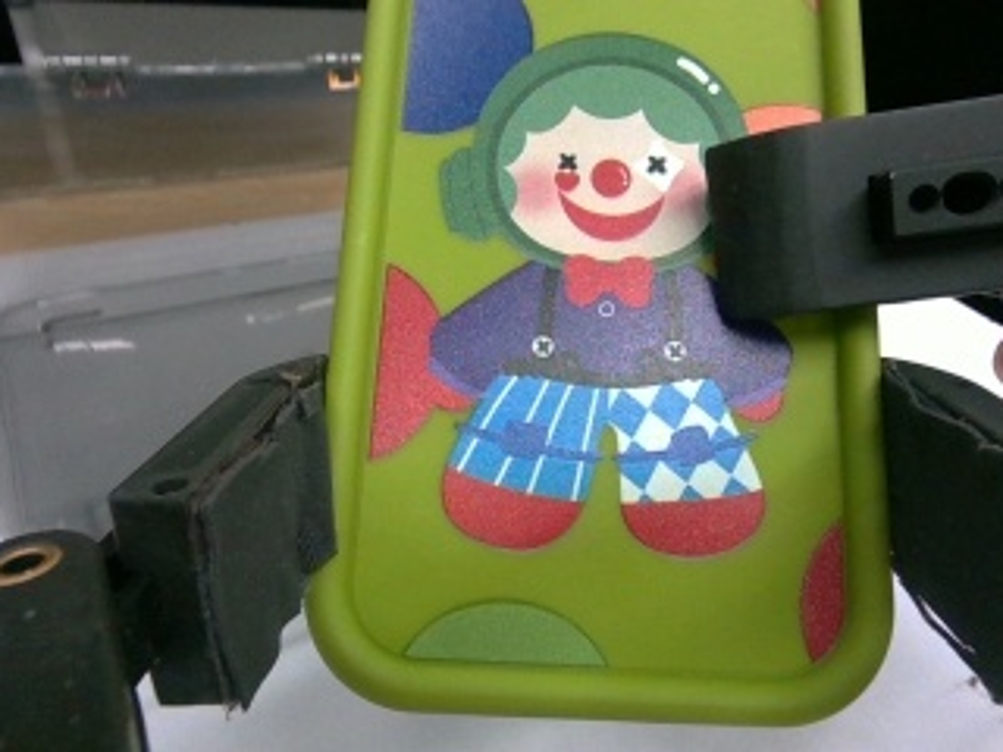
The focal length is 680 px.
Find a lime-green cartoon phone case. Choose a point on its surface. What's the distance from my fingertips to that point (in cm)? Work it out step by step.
Where the fingertips would meet: at (591, 421), depth ≈ 11.4 cm
Lime-green cartoon phone case: at (612, 556), depth ≈ 8.4 cm
Forward = object depth - fingertip depth = 8.4 - 11.4 = -3.0 cm
Right of the fingertips ≈ 0.0 cm
Down from the fingertips ≈ 1.5 cm
Straight-line distance = √(forward² + right² + down²) = √((-3.0)² + 0.0² + 1.5²) = 3.4 cm
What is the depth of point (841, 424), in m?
0.085
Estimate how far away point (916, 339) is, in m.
0.412
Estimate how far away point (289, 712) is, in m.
0.189
